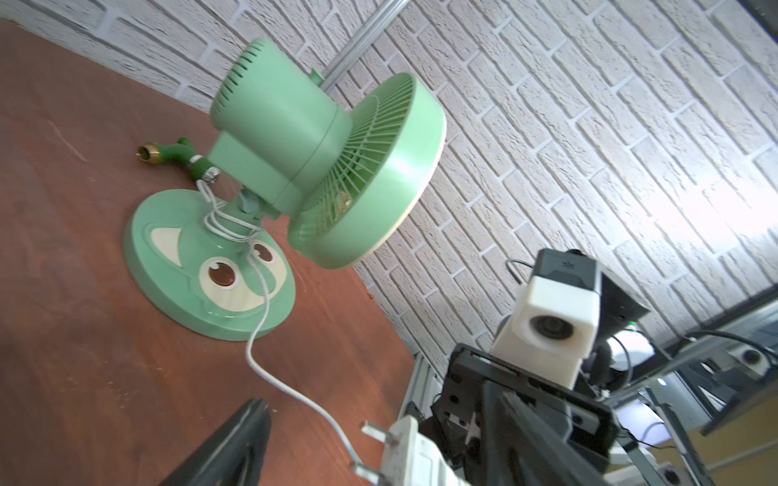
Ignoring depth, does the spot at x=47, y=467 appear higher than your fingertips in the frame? No.
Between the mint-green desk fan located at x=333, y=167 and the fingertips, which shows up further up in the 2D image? The mint-green desk fan located at x=333, y=167 is further up in the 2D image.
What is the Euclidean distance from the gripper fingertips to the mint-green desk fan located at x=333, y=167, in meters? My estimate: 0.222 m.
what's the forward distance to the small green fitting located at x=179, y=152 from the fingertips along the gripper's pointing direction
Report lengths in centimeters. Approx. 33.7 cm.
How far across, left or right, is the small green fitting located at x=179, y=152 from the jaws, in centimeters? 28.8 cm to the left.
